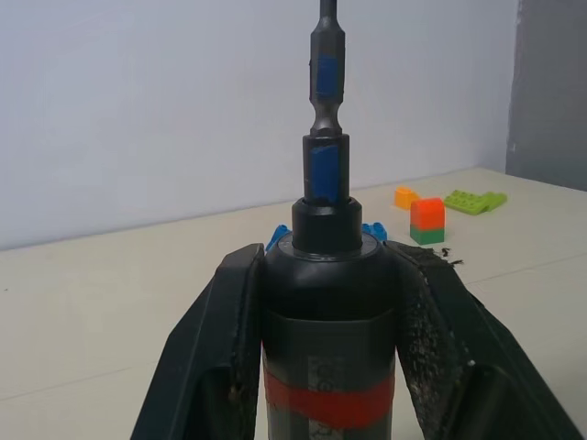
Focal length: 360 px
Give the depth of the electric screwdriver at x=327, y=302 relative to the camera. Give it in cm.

7.7 centimeters.

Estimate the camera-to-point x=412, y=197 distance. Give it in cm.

57.3 centimeters.

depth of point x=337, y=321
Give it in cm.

7.7 centimeters.

